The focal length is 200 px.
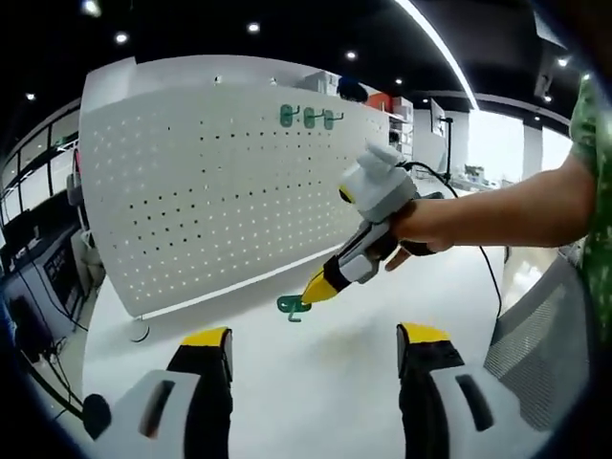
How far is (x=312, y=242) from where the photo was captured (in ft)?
1.530

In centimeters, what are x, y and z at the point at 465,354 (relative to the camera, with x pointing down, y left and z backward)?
(18.2, -23.4, -19.8)

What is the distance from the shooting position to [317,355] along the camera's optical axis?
0.243 m

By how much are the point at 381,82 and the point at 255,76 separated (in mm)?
2803

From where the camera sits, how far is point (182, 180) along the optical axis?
255 millimetres

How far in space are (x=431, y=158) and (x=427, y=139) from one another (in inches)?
21.78

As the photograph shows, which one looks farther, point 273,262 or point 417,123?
point 417,123

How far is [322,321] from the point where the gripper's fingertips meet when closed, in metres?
0.200

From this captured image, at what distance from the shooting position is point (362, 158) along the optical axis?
184 millimetres

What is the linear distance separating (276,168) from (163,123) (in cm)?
21.7

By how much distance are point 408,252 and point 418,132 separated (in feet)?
19.030

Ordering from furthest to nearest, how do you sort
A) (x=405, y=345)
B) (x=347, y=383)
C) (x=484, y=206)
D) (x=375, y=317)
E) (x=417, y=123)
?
(x=417, y=123) → (x=375, y=317) → (x=347, y=383) → (x=484, y=206) → (x=405, y=345)

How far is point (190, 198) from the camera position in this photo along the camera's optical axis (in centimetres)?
27.3

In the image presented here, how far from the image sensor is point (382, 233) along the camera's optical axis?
7.47 inches

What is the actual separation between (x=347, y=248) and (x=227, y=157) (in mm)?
232

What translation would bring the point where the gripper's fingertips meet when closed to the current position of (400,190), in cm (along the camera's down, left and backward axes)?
(-9.4, -9.1, -6.0)

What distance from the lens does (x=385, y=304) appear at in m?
0.329

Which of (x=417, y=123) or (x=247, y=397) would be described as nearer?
(x=247, y=397)

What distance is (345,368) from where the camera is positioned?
0.220 m

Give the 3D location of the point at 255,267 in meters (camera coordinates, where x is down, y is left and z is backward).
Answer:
(0.066, 0.111, -0.391)

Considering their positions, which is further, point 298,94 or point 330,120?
point 330,120

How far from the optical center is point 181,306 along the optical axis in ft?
1.009

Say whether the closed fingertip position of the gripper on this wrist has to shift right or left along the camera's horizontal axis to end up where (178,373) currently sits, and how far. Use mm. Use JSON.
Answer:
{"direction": "left", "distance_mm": 51}

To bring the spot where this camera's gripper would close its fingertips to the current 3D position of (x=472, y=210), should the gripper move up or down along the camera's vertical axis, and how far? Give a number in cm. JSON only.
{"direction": "up", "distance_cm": 7.7}

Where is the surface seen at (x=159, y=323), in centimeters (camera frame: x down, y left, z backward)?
(16.1, 27.4, -26.1)

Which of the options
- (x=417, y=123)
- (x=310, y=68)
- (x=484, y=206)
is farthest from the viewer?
(x=417, y=123)

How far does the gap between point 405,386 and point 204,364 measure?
0.091 metres
